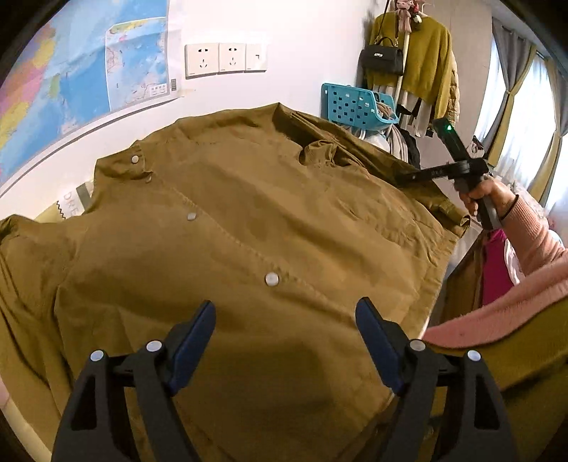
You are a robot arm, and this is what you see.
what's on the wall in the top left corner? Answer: a colorful map
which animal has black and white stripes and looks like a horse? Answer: a zebra
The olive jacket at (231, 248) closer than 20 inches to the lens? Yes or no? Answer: yes
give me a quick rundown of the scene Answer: A large brownish-olive garment with metal snaps is stretched out across the view, with black gripper jaws at the bottom. A hand on the right holds another black gripper at the garment's far end. Behind it are a white wall, a rack with hanging clothes and bags, and curtains at a window.
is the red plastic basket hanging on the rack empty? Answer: The basket on the rack is blue, not red, and there seem to be some things in it.
